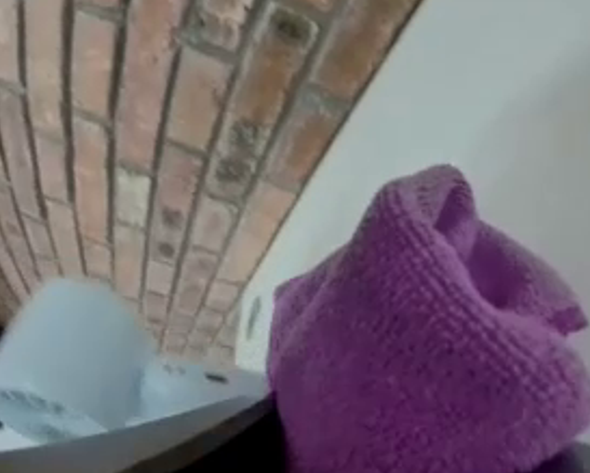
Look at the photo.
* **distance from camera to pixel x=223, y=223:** 45.6 centimetres.
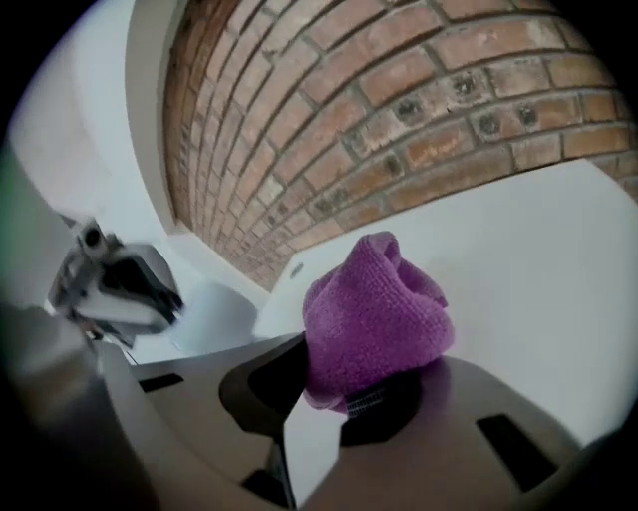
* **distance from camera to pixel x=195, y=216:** 70.2 centimetres.
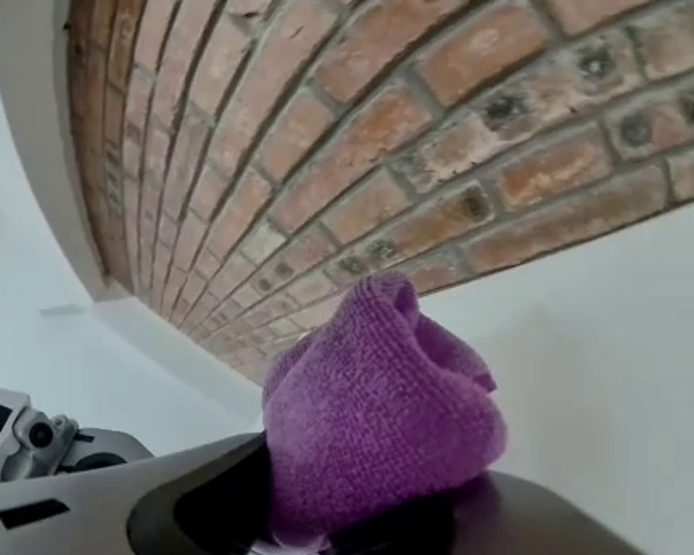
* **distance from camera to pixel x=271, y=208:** 33.2 centimetres.
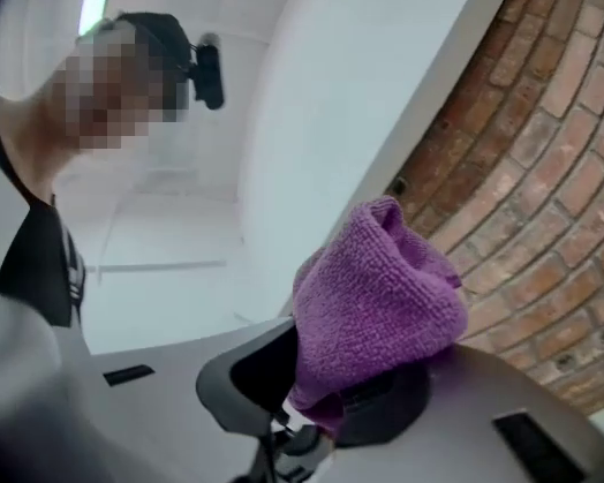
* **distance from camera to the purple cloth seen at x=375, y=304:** 6.6 centimetres.
